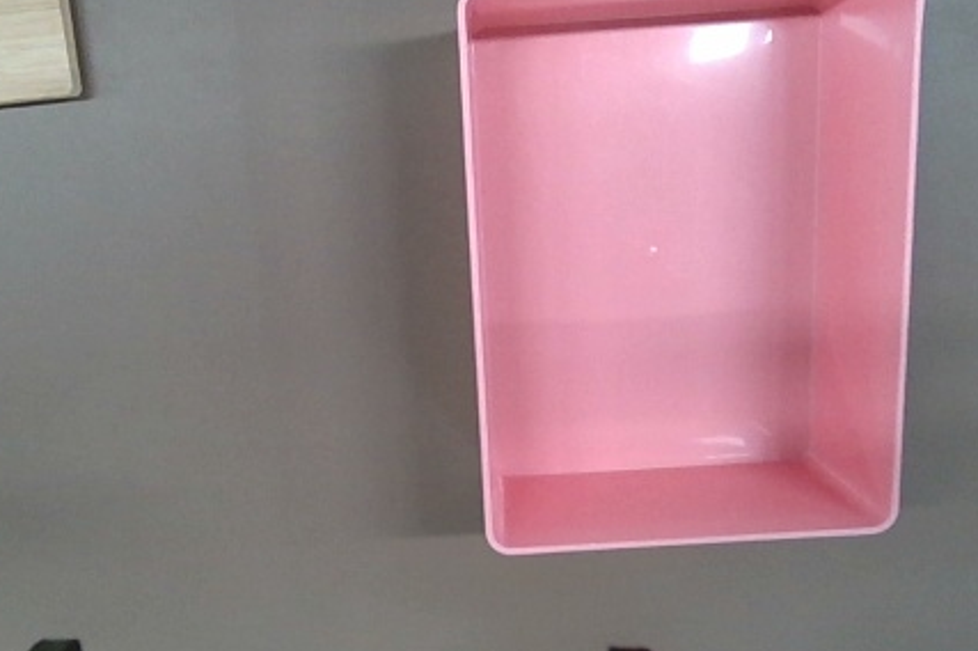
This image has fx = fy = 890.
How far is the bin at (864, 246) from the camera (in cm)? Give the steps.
Physical size ~ 25.9 cm
Opposite edges: (472, 267), (909, 242)
Apparent size = sqrt((909 - 472)**2 + (267 - 242)**2) = 438 px
Distance from the camera = focal length * physical size / apparent size = 890 * 25.9 / 438 = 52.6 cm
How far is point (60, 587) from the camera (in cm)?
64.8
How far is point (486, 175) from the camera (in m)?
0.583
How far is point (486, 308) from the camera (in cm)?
60.2
